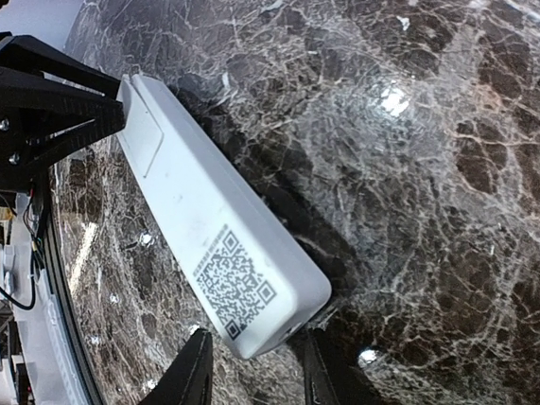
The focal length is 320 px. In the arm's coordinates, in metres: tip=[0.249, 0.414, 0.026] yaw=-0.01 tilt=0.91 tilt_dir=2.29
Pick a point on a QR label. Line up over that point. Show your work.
QR label: pixel (236, 290)
Spot straight below the gripper: (259, 343)
Offset right in the image ~ -0.002 m
Offset up in the image ~ 0.018 m
Image right, in the arm's axes = (cos(yaw), sin(yaw)) = (cos(-0.01), sin(-0.01)) = (1.000, -0.010)
Image up, in the arm's axes = (-sin(yaw), cos(yaw)) = (0.010, 1.000)
Move = offset right * image right + offset up * image up = -0.002 * (1.000, -0.010) + 0.018 * (0.010, 1.000) = (-0.002, 0.018) m
New position = tip + move = (0.249, 0.414) + (-0.002, 0.018) = (0.247, 0.432) m
Distance to move = sqrt((-0.002)**2 + 0.018**2) = 0.018 m
Lined up to begin with (within 0.02 m)? 0.018 < 0.02, so yes
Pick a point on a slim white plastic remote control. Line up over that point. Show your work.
Slim white plastic remote control: pixel (255, 282)
Spot straight below the gripper: (259, 343)
Offset right in the image ~ 0.006 m
Offset up in the image ~ 0.022 m
Image right, in the arm's axes = (cos(yaw), sin(yaw)) = (cos(-0.01), sin(-0.01)) = (1.000, -0.010)
Image up, in the arm's axes = (-sin(yaw), cos(yaw)) = (0.010, 1.000)
Move = offset right * image right + offset up * image up = 0.006 * (1.000, -0.010) + 0.022 * (0.010, 1.000) = (0.006, 0.022) m
New position = tip + move = (0.249, 0.414) + (0.006, 0.022) = (0.255, 0.436) m
Distance to move = sqrt(0.006**2 + 0.022**2) = 0.023 m
Lined up to begin with (within 0.02 m)? 0.023 >= 0.02, so no
